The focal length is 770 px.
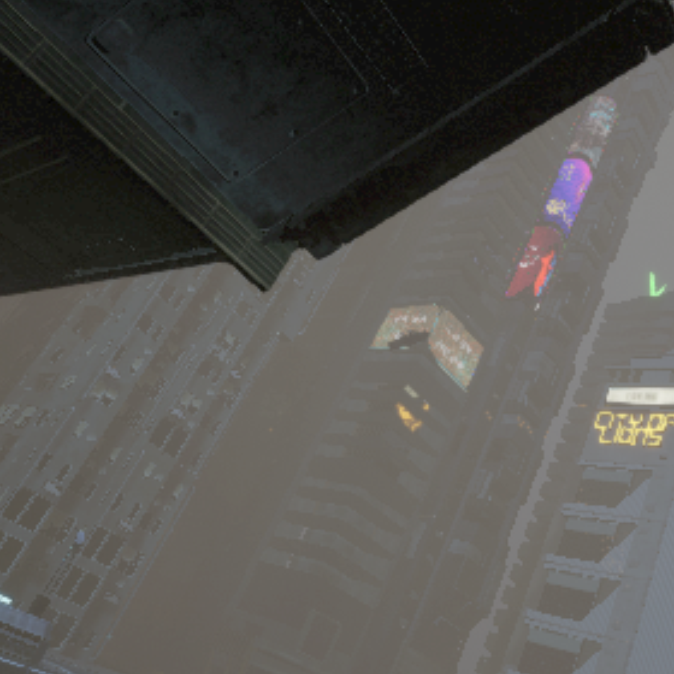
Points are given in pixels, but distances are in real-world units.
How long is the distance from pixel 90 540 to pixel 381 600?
30.7m

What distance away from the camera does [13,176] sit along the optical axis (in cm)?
1285

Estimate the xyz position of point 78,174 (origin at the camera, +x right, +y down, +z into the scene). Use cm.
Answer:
(-342, -222, 1179)

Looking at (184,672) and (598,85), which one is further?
(184,672)

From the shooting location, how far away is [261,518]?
80.0 meters

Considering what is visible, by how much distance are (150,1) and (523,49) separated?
4.21 meters

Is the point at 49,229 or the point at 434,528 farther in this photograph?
the point at 434,528

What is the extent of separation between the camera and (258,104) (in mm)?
9922

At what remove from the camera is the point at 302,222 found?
10840 mm

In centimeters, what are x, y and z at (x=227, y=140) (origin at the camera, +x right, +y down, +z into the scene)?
(-125, -244, 1027)

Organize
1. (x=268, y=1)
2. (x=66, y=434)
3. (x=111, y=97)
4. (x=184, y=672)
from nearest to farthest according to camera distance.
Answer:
(x=268, y=1) → (x=111, y=97) → (x=66, y=434) → (x=184, y=672)

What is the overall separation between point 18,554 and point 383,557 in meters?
34.5

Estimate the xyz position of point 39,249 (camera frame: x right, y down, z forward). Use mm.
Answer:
(-4986, -1499, 14978)

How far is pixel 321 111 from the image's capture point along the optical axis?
32.6 ft

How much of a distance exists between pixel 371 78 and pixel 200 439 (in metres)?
58.8

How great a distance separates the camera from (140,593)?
3187 inches

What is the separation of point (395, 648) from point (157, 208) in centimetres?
7110

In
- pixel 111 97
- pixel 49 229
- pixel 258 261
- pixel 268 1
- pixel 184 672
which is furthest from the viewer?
pixel 184 672

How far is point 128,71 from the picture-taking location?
9.77 metres

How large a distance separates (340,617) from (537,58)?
7157 cm

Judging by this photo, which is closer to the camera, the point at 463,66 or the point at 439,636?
the point at 463,66

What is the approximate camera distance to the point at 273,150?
10.3 meters

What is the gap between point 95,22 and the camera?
9.43m
